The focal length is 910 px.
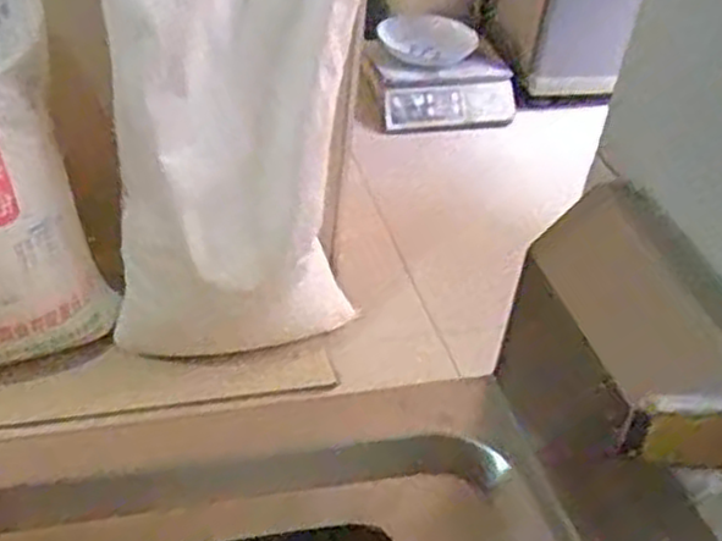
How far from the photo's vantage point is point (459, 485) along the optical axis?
49.4 centimetres

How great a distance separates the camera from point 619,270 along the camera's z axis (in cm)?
48.7

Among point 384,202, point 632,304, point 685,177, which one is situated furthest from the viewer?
point 384,202

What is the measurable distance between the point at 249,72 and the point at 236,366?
20.40 inches

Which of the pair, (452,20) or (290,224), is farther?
(452,20)

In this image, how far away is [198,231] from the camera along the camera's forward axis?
1.411 meters

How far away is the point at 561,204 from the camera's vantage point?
6.860 ft

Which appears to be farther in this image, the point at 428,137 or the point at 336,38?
the point at 428,137

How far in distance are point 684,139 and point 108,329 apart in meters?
1.324

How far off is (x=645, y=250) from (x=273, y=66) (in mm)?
987

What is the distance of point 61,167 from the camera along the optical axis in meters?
1.479

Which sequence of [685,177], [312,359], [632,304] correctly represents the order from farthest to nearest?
[312,359], [632,304], [685,177]

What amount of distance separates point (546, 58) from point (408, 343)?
0.765 m

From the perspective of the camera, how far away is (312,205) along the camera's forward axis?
1.441 m

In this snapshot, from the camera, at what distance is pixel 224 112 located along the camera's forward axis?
1353mm

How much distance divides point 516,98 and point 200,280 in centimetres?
113.2

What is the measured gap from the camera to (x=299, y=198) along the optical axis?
1423 millimetres

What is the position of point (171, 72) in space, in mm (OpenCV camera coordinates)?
(-277, -287, 1323)

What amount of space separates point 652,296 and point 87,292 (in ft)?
4.152

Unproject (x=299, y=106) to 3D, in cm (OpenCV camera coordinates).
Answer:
(-9.4, -24.6, 138.4)

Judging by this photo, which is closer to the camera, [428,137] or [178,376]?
[178,376]

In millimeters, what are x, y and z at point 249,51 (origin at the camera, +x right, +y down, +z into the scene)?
(-165, -320, 1348)

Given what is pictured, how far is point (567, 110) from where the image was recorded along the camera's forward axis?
217.1 centimetres
